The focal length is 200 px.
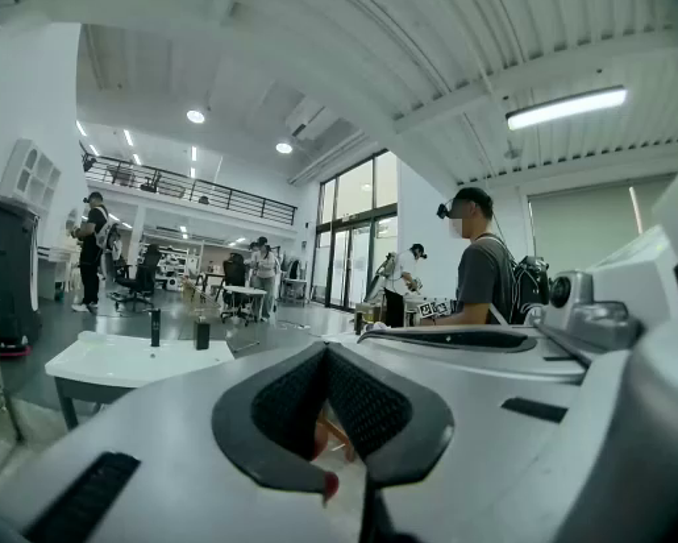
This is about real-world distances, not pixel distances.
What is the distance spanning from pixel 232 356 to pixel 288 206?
20.930 ft

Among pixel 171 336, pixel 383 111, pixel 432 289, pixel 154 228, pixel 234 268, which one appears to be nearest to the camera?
pixel 383 111

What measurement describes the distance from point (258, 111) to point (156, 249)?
397.1cm

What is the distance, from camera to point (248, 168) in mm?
5432

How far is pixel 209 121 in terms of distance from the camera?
3.761 m

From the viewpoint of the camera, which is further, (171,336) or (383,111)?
(171,336)

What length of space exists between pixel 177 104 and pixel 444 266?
6.961 m

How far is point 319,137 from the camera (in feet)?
15.852

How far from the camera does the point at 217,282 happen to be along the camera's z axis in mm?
4038

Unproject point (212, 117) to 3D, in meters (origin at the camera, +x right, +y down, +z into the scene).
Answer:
(-3.344, -4.041, 3.717)

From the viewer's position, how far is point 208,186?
16.024ft

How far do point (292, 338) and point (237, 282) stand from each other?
1.209 m

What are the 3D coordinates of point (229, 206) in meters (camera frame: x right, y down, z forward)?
(-3.355, -1.962, 5.326)

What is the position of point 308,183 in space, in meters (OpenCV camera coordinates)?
(-1.025, -3.025, 6.352)

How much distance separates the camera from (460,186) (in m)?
2.830

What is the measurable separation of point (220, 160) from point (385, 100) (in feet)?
17.982

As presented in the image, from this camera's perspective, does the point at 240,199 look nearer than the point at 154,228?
No

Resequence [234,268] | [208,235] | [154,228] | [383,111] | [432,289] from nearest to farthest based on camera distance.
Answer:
[383,111]
[234,268]
[432,289]
[154,228]
[208,235]

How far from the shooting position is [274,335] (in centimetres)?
268.0

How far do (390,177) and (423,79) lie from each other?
319.3 cm

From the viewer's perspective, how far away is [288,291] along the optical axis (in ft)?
18.622

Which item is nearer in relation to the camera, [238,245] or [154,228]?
[154,228]

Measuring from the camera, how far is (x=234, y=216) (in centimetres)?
535.6
